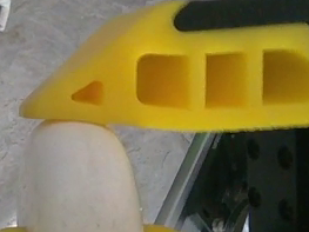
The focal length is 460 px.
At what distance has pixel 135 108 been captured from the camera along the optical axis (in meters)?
0.084

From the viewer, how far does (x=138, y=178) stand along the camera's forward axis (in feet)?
1.274

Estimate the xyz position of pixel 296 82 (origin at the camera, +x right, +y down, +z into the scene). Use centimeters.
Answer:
(2.5, -0.6, 8.8)

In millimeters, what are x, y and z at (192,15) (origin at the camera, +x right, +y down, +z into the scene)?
(7, -18, 84)

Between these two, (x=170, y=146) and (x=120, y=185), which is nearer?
(x=120, y=185)

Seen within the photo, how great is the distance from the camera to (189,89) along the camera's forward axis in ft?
0.276

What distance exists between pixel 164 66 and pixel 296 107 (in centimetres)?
2.4

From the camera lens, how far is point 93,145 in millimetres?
77

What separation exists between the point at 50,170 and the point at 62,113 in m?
0.015

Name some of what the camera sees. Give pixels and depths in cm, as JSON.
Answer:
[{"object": "round cream-white charging case", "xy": [82, 211], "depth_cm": 7.0}]

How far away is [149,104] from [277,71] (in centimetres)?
2.4

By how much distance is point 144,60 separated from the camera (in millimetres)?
85

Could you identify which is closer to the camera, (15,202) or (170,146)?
(15,202)

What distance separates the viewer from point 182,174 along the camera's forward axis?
43.0 cm

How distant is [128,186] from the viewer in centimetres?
7.7

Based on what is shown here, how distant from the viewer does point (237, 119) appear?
0.086 metres

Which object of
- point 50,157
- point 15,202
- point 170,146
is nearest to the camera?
point 50,157

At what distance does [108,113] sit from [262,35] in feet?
0.098
